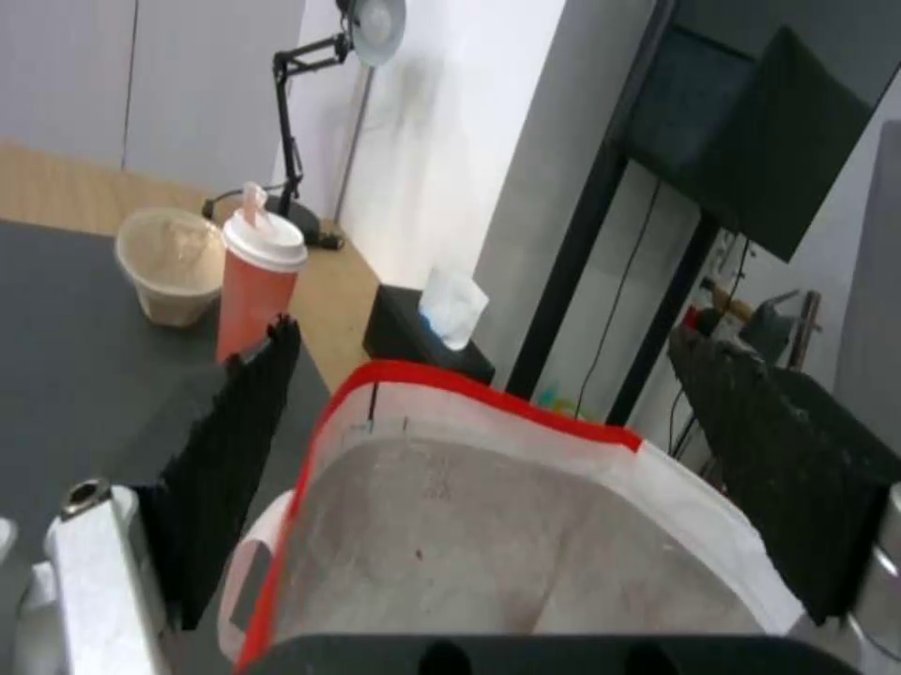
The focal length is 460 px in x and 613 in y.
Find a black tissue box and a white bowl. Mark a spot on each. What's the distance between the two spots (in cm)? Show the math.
Black tissue box: pixel (399, 334), depth: about 75.1 cm
White bowl: pixel (170, 251), depth: about 69.6 cm
Difference in the image plane: about 35.9 cm
Depth difference = 75.1 - 69.6 = 5.5 cm
Distance = sqrt(difference in the image plane^2 + depth difference^2) = sqrt(35.9^2 + 5.5^2) = 36.3 cm
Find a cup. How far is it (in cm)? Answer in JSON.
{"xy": [264, 251], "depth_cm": 47.7}
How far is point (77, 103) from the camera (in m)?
1.14
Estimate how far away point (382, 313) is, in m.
0.78
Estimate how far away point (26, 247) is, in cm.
63.5
